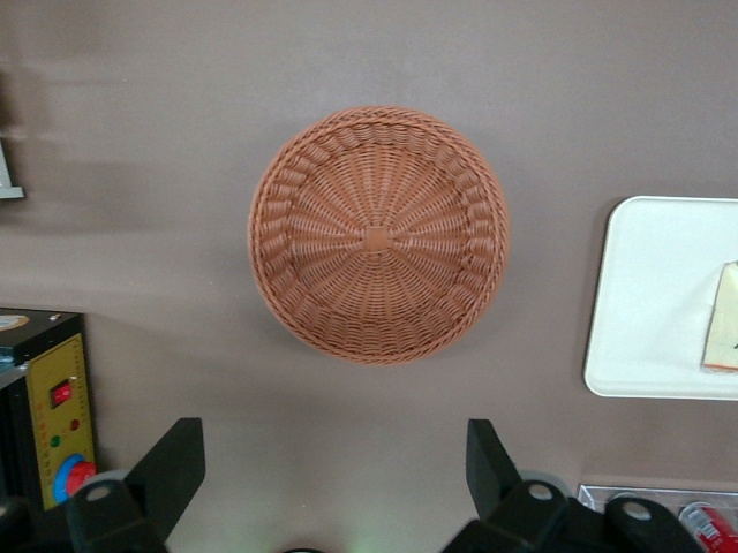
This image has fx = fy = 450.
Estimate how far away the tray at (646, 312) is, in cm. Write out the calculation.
True size ≈ 26.9 cm
Edges: (660, 397), (665, 197)
Apparent size = √((665 - 660)² + (397 - 197)²) = 200 px
Distance = focal length × true size / apparent size = 450 × 26.9 / 200 = 60.5 cm
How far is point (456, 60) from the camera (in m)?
0.51
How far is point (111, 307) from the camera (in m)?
0.58
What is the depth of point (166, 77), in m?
0.52
